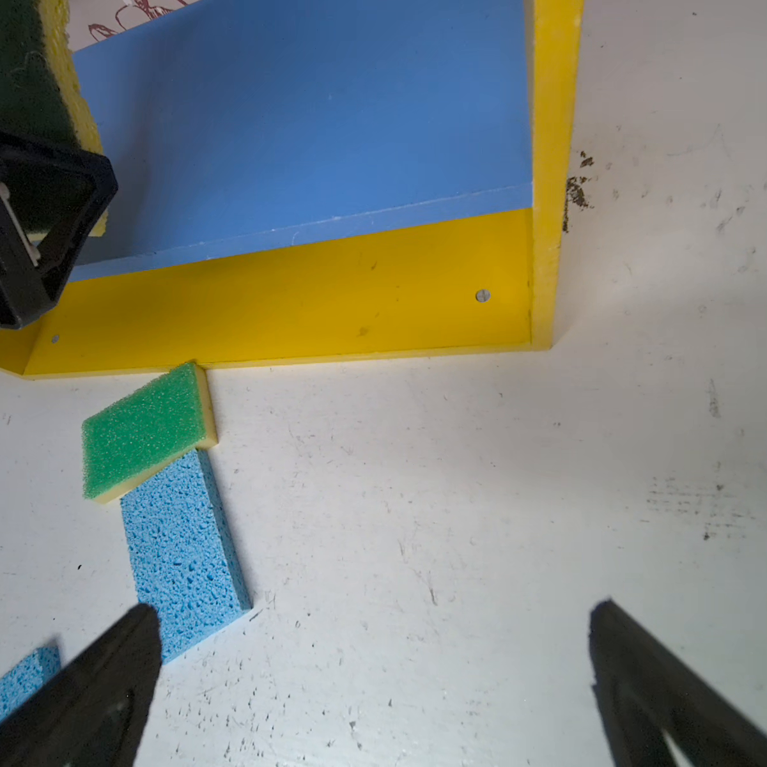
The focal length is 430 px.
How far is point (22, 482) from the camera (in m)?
0.398
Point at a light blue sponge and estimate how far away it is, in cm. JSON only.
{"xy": [38, 666], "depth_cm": 30.8}
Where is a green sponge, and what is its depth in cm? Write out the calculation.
Location: (162, 422)
Endpoints: (84, 467), (209, 399)
Span in pixels = √((209 − 84)² + (467 − 399)²) = 142 px
Actual span ≈ 11.9 cm
Distance from the camera = focal length × actual span ÷ span in pixels = 430 × 11.9 ÷ 142 = 36.0 cm
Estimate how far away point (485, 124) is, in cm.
17.8
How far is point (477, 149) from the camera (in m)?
0.175
